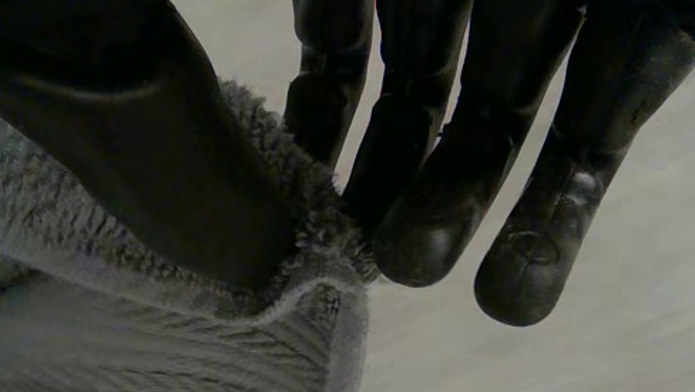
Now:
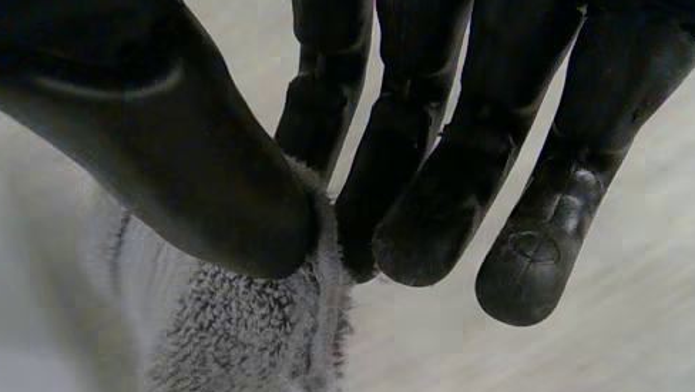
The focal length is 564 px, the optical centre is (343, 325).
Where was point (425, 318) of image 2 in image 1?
[448, 339]
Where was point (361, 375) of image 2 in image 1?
[379, 377]
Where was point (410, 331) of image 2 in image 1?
[433, 347]
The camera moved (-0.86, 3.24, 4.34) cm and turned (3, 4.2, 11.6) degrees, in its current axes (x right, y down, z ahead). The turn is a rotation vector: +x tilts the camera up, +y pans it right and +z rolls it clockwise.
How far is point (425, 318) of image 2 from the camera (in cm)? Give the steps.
Same point in image 1: (448, 339)
Lens distortion: small
With the camera's turn undone = (448, 339) rotated by (-3, -4.2, -11.6) degrees = (410, 351)
Disparity in y = 351 - 318 = 33 px
Pixels from centre = 351 - 325 = 26 px
Depth = (focal length * move down - pixels from centre * move ahead) / disparity = (564 * 3.24 - 26 * 4.34) / 33 = (1827.36 - 112.84) / 33 = 1714.52 / 33 = 52.0 cm
